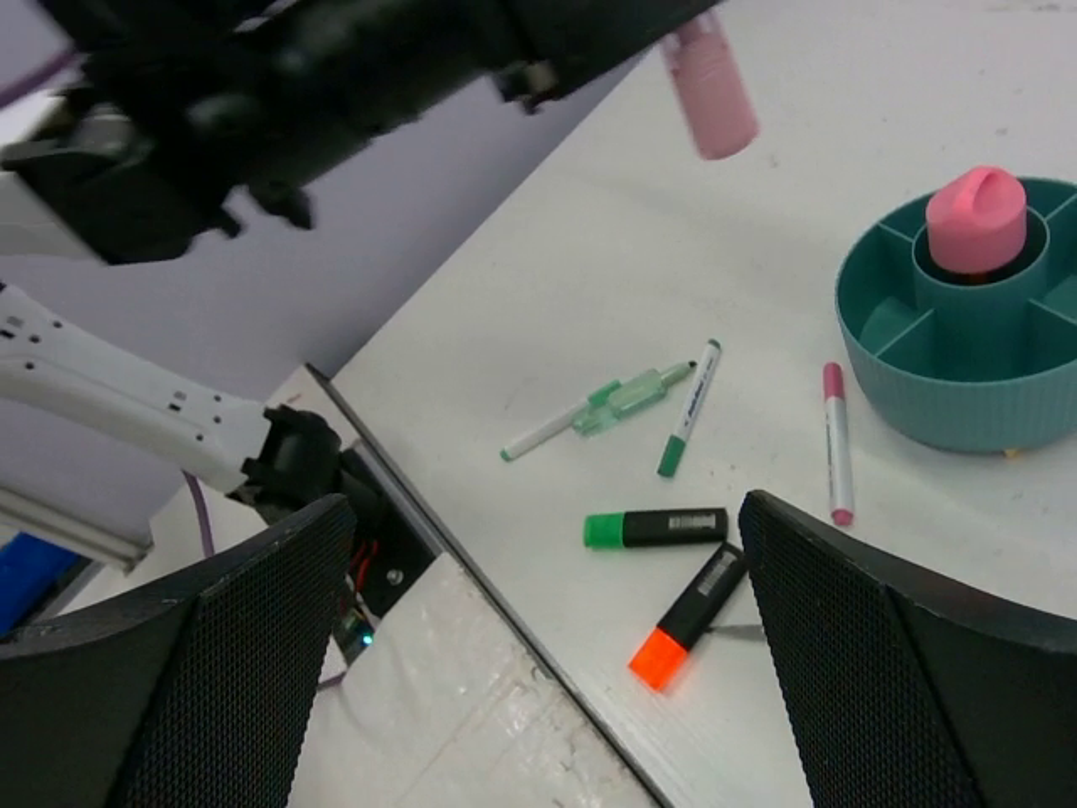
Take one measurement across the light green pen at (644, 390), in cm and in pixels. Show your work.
True span ≈ 11.2 cm
Opposite edges: (574, 428), (694, 364)
Apparent span = √((694 - 574)² + (428 - 364)²) = 136 px
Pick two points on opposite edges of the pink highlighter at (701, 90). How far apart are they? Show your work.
True span ≈ 2.5 cm
Opposite edges: (680, 98), (740, 76)
Apparent span = √((740 - 680)² + (98 - 76)²) = 64 px
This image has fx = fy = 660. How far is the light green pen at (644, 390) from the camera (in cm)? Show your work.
Distance = focal length · true span / apparent span = 660 · 11.2 / 136 = 54.4 cm
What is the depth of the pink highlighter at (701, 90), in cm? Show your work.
Distance = focal length · true span / apparent span = 660 · 2.5 / 64 = 25.8 cm
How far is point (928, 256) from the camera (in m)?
0.358
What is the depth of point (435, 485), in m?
0.614
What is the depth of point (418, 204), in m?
0.816
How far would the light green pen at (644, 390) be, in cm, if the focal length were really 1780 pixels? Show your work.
Distance = focal length · true span / apparent span = 1780 · 11.2 / 136 = 146.6 cm
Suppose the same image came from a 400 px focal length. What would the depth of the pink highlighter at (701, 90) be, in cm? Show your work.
Distance = focal length · true span / apparent span = 400 · 2.5 / 64 = 15.6 cm
